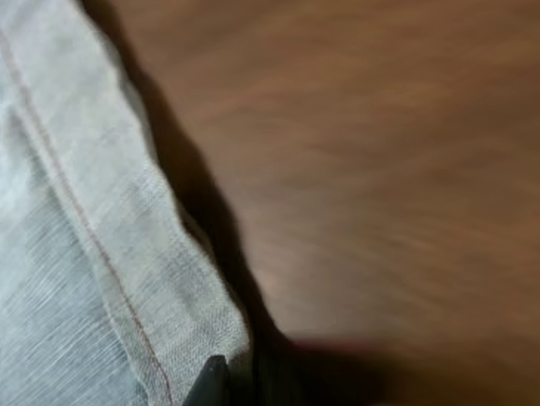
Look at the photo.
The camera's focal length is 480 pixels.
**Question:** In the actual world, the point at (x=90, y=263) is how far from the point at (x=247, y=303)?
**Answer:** 4.6 cm

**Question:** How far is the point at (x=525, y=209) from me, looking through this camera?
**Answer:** 8.0 cm

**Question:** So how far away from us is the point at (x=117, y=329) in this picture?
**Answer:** 11.7 cm

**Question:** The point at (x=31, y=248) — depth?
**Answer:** 13.5 cm

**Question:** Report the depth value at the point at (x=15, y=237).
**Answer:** 13.9 cm

